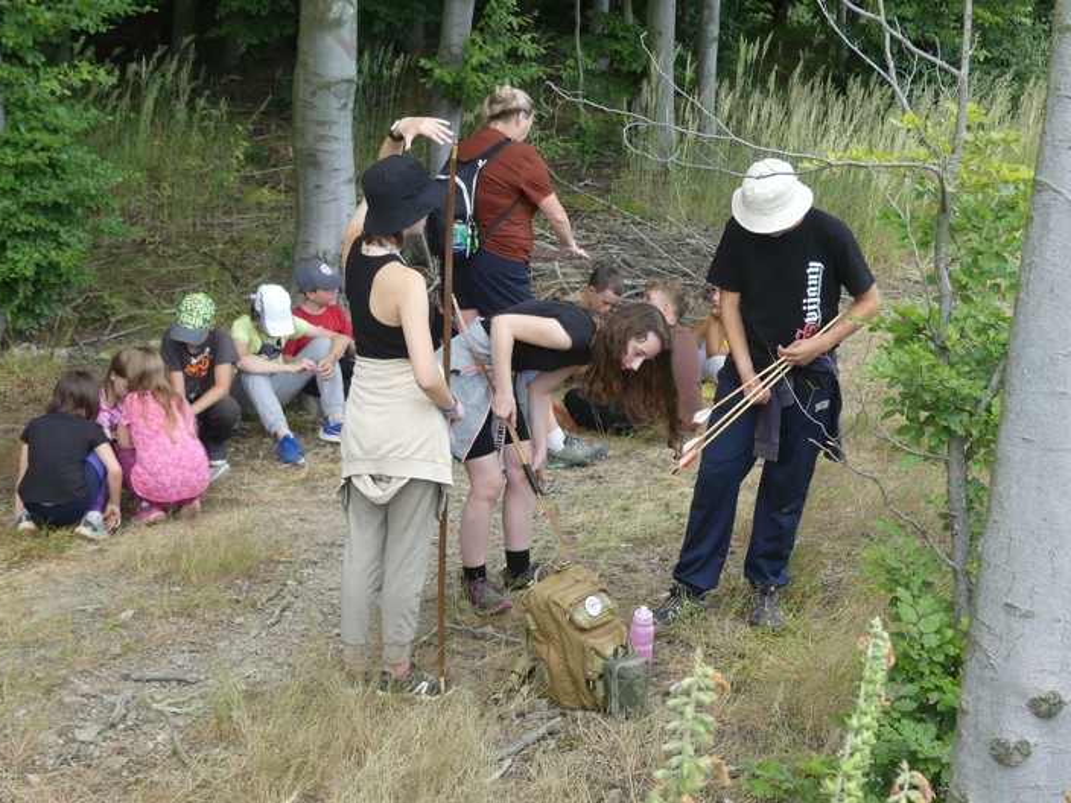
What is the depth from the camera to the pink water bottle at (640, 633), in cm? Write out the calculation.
Edge pixels: (645, 605), (645, 660)
Physical span across the line of sight ≈ 19.3 cm
Span in the image = 660 - 605 = 55 px
Focal length ≈ 1280 px
Distance = focal length · physical span / span in the image = 1280 · 19.3 / 55 = 449.2 cm
